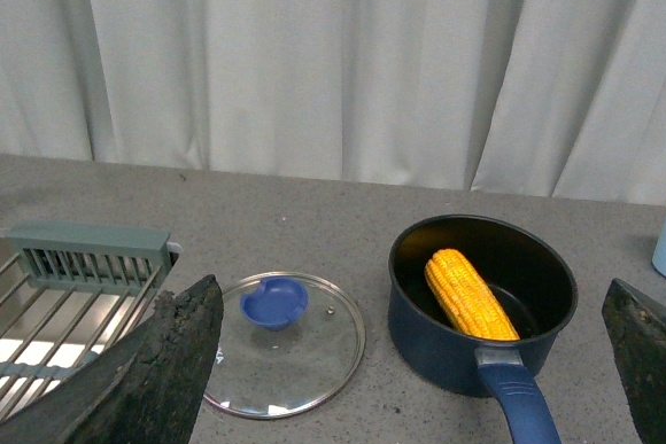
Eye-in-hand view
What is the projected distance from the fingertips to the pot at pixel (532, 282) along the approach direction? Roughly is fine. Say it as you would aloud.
twenty-nine centimetres
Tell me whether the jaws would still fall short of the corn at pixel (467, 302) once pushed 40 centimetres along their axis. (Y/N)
N
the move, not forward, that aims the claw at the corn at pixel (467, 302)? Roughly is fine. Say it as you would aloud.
right eight centimetres and down twenty-two centimetres
